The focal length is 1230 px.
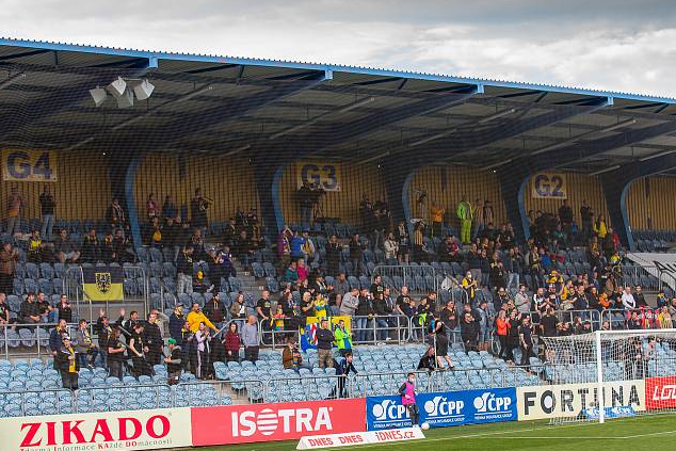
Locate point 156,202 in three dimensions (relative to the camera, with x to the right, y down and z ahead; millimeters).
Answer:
(-4828, -623, 32624)

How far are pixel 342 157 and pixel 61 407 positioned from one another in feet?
49.7

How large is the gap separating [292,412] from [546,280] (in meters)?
14.9

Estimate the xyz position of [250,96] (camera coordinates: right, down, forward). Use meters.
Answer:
(-2.23, -3.27, 31.24)

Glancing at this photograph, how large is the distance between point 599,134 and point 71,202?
17.5 m

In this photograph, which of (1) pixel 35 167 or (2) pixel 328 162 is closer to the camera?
(1) pixel 35 167

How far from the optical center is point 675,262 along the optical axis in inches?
1728

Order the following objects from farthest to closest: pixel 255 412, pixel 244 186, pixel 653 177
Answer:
pixel 653 177 > pixel 244 186 > pixel 255 412

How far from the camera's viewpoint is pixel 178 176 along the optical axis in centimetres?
3317

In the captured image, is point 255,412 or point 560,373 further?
point 560,373

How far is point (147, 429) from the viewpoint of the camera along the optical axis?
76.4ft

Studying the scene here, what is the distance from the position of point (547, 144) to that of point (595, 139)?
1.88 metres

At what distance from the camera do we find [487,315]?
33.4 m

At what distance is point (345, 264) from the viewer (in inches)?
1379

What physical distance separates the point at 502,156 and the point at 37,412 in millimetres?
19754

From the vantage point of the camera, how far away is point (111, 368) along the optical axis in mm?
26076

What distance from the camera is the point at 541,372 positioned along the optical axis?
31475 mm

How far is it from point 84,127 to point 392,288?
994 cm

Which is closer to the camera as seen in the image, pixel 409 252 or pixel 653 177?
pixel 409 252

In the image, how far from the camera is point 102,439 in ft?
74.6

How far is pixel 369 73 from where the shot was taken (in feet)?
100

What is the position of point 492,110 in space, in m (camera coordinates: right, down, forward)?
(4.41, -3.30, 35.26)

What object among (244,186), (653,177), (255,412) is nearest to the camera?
(255,412)
